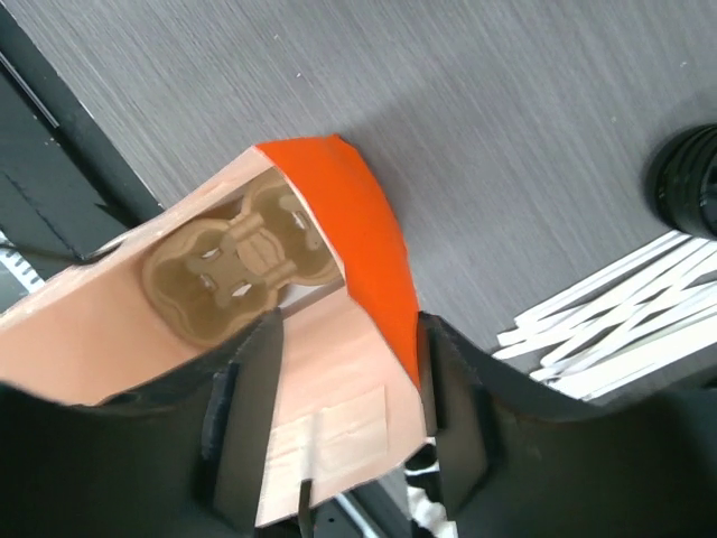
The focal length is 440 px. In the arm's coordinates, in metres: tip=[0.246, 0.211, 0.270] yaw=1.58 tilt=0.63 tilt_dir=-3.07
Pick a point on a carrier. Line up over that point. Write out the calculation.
Carrier: at (229, 269)
Where the gripper would land: (369, 218)
Gap right in the image ≈ -0.119 m
Gap up in the image ≈ -0.040 m
Image right, in the arm's axes = (cos(yaw), sin(yaw)) = (cos(1.58), sin(1.58)) = (-0.009, 1.000)
Image up, in the arm's axes = (-sin(yaw), cos(yaw)) = (-1.000, -0.009)
Move = gap right × image right + gap up × image up = -0.119 × (-0.009, 1.000) + (-0.040) × (-1.000, -0.009) = (0.041, -0.119) m
Goal = tip + move = (0.246, 0.211) + (0.041, -0.119) = (0.287, 0.092) m
Distance to move = √(0.041² + (-0.119)²) = 0.126 m
Already lined up (within 0.02 m)? 0.126 ≥ 0.02, so no
